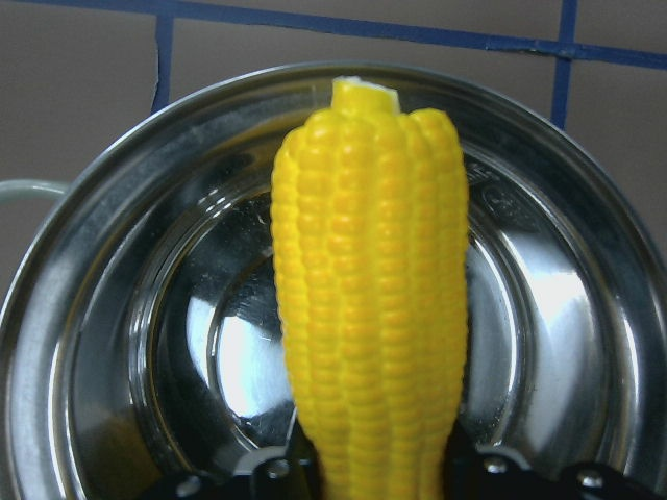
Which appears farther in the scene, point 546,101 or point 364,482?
point 546,101

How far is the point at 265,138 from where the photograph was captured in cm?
16.8

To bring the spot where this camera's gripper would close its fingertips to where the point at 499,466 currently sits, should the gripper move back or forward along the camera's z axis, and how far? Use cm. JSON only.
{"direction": "back", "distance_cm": 4.9}

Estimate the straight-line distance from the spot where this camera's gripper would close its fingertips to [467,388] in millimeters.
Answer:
57

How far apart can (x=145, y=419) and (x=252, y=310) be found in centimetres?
7.0

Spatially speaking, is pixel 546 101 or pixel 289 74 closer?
pixel 289 74

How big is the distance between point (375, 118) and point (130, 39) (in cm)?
22.6

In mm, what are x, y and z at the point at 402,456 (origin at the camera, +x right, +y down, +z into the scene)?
(18, 53, 125)

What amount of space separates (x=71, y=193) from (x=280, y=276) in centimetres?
8.2

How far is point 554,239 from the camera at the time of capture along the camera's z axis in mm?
187

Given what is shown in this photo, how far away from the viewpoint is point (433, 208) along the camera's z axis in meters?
0.115

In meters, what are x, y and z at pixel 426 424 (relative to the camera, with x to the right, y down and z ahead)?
(0.024, 0.045, 0.125)

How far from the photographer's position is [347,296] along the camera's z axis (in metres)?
0.116

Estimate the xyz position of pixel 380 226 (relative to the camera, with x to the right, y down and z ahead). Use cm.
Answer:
(1.1, -0.6, 11.2)

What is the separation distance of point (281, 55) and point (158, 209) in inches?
5.92

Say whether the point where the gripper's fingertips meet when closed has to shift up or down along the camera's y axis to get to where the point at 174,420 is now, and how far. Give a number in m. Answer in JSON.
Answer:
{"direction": "down", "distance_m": 0.020}

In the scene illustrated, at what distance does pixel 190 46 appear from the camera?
279 mm

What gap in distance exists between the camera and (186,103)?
0.512 feet

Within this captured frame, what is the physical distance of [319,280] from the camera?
0.117 m

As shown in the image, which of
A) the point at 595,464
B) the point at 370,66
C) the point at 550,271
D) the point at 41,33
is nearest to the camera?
the point at 595,464

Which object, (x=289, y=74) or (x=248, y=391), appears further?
(x=248, y=391)

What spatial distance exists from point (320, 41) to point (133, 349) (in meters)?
0.199

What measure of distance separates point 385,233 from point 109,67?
0.784ft

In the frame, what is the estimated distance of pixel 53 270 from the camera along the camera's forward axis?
0.529 feet

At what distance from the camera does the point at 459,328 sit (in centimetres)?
12.6

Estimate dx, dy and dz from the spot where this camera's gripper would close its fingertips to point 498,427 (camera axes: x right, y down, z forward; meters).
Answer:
(0.061, 0.021, 0.056)

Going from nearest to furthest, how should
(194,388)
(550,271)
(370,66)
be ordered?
(370,66) < (550,271) < (194,388)
